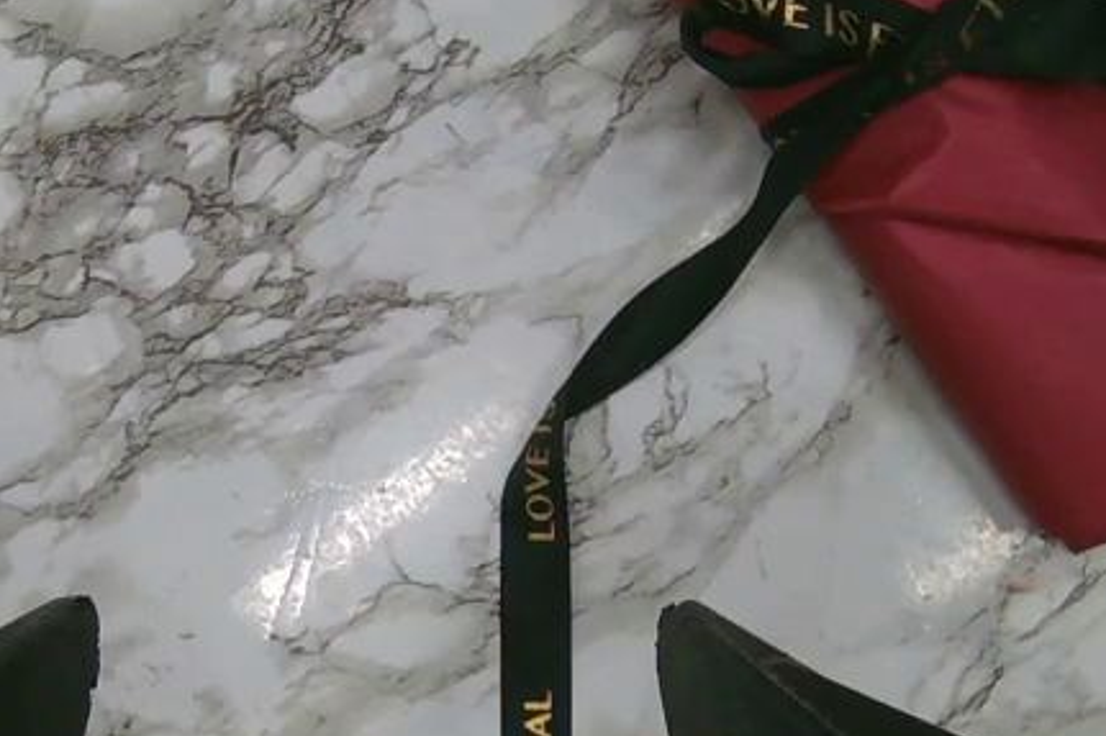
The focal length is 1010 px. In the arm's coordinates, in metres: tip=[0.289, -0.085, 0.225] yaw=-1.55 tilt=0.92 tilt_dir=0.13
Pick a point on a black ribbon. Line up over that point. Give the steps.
Black ribbon: pixel (1032, 21)
Spot straight below the gripper: (484, 571)
Error right in the picture ~ 0.156 m
Error up in the picture ~ 0.152 m
Picture right, in the arm's axes = (cos(yaw), sin(yaw)) = (cos(-1.55), sin(-1.55)) = (0.021, -1.000)
Picture up, in the arm's axes = (-sin(yaw), cos(yaw)) = (1.000, 0.021)
Move = error right * picture right + error up * picture up = 0.156 * (0.021, -1.000) + 0.152 * (1.000, 0.021) = (0.155, -0.153) m
New position = tip + move = (0.289, -0.085) + (0.155, -0.153) = (0.444, -0.238) m
Distance to move = sqrt(0.155**2 + (-0.153)**2) = 0.218 m
Lined up already (within 0.02 m)? 0.218 >= 0.02, so no
